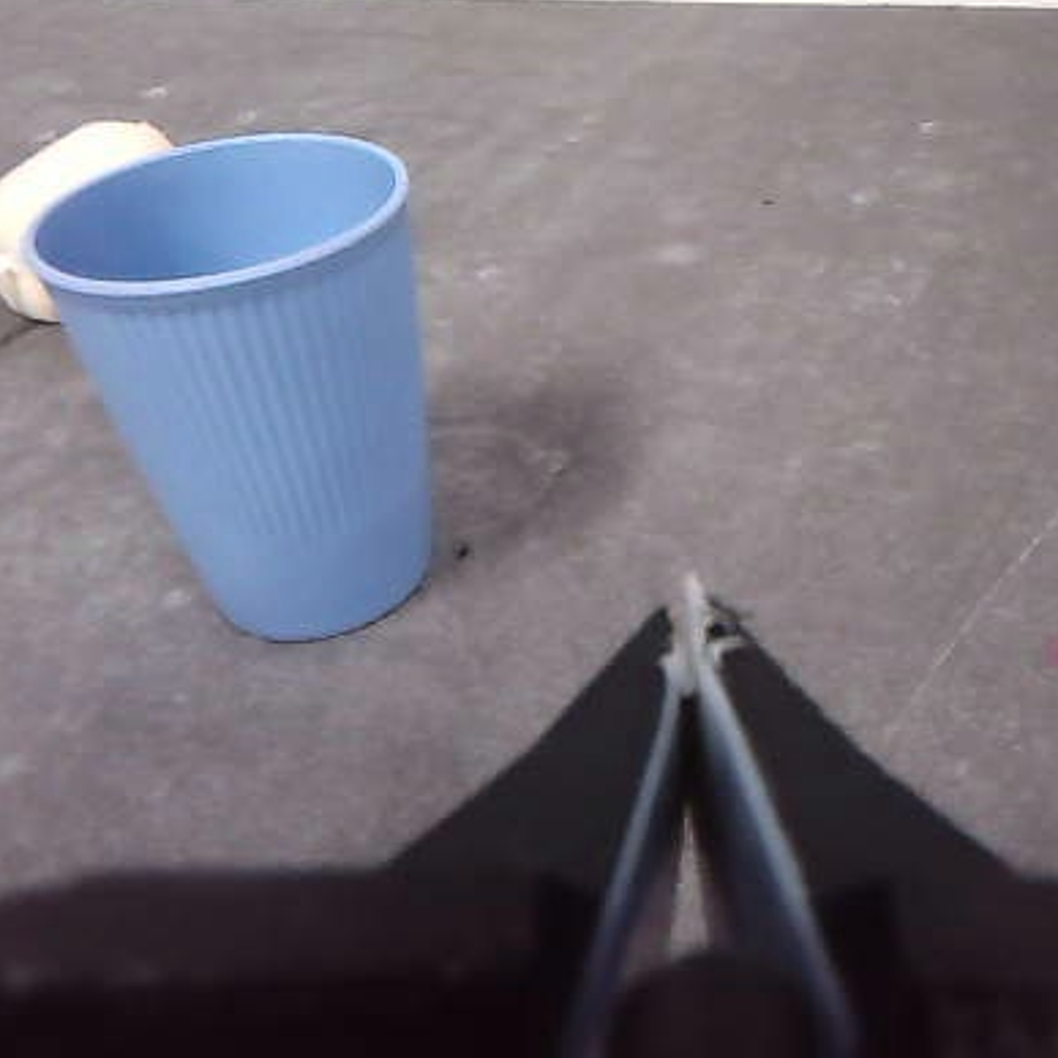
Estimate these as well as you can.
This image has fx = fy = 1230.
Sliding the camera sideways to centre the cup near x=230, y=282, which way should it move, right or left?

left

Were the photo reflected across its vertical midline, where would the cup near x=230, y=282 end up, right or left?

right

